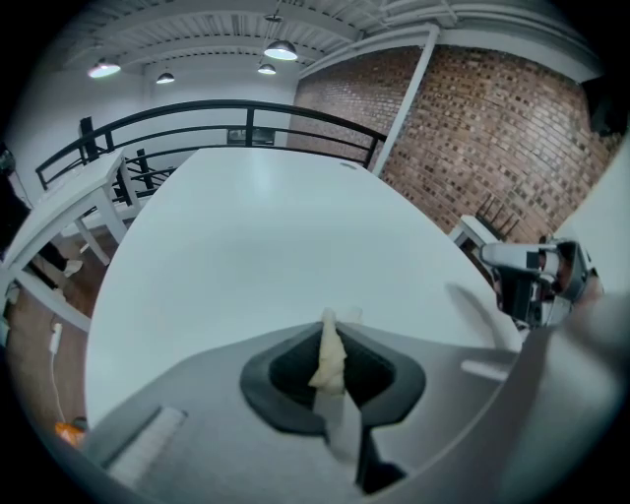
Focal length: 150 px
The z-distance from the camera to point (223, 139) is 3.409 m.
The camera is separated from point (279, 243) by 0.155 m.
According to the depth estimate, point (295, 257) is 0.148 m from the camera.
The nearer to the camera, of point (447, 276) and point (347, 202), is point (447, 276).
